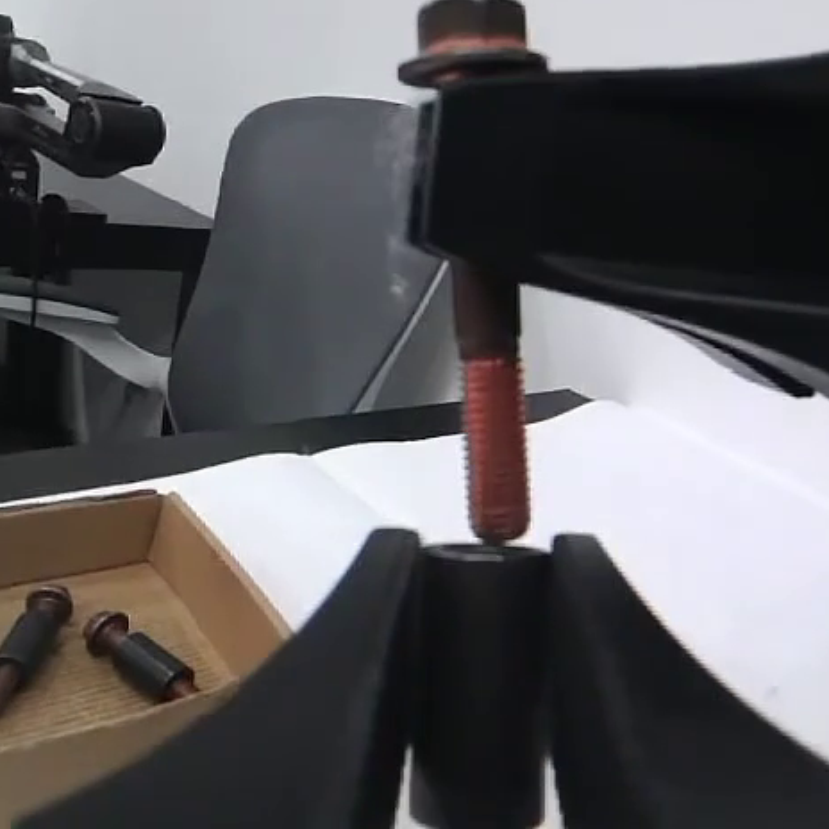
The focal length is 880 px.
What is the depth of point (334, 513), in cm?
57.1
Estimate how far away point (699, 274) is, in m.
0.111
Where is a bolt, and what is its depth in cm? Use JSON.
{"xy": [490, 442], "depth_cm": 12.2}
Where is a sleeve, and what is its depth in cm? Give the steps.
Pixel: (476, 695)
Edges: (418, 685), (545, 689)
Apparent span = √((545 - 418)² + (689 - 685)²) = 127 px
Physical span ≈ 1.5 cm
Depth = focal length · physical span / apparent span = 880 · 1.5 / 127 = 10.4 cm
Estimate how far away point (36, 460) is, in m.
0.570
